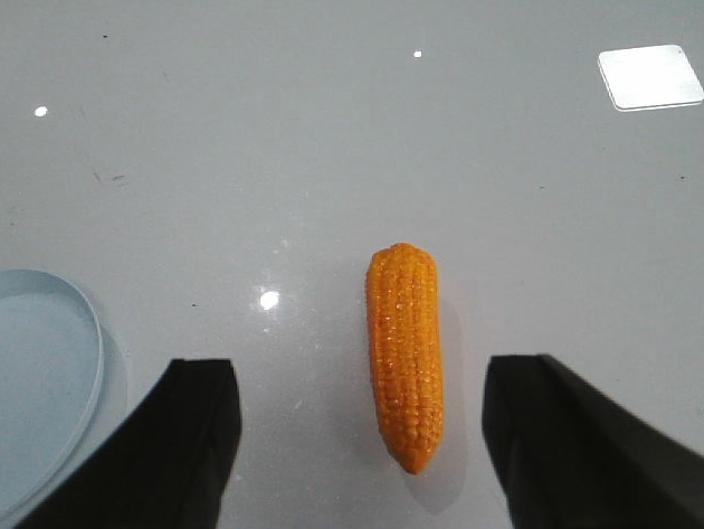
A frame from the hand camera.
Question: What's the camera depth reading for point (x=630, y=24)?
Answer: about 20.0 inches

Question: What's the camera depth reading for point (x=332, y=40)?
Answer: about 21.6 inches

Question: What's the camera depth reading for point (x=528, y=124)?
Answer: about 17.9 inches

